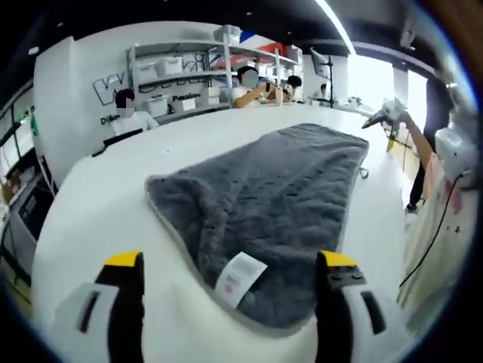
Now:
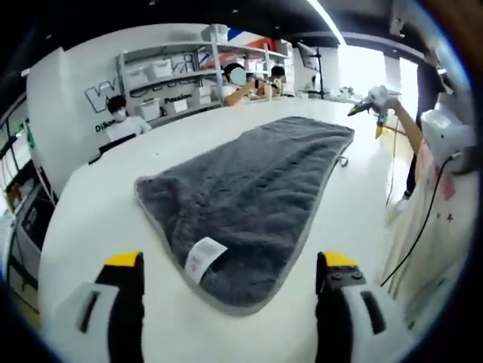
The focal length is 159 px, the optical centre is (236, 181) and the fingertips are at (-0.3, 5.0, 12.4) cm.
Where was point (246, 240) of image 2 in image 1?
[284, 255]
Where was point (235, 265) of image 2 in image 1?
[272, 282]
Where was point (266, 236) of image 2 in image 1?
[304, 250]
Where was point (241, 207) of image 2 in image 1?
[274, 217]
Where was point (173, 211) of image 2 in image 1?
[192, 217]
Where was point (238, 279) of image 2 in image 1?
[280, 299]
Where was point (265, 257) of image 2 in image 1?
[307, 274]
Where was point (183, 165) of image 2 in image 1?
[199, 166]
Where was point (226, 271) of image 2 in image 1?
[263, 289]
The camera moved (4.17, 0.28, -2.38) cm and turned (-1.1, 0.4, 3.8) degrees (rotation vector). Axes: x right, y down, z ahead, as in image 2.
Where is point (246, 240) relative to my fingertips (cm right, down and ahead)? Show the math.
Same point in image 1: (284, 255)
Lens distortion: too large to triangulate
Depth ≈ 17.1 cm
Right of the camera ≈ 1.1 cm
Down from the camera ≈ 6.6 cm
Offset = (right, down, depth) - fingertips = (1.1, 6.6, 17.1) - (-0.3, 5.0, 12.4) = (1.4, 1.6, 4.7) cm
Between the fingers? no
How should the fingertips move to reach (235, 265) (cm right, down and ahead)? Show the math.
Same point in image 1: (272, 282)
Lens distortion: too large to triangulate
Depth ≈ 14.8 cm
Right of the camera ≈ -0.2 cm
Down from the camera ≈ 8.7 cm
Offset = (right, down, depth) - fingertips = (-0.2, 8.7, 14.8) - (-0.3, 5.0, 12.4) = (0.1, 3.7, 2.4) cm
Between the fingers? no
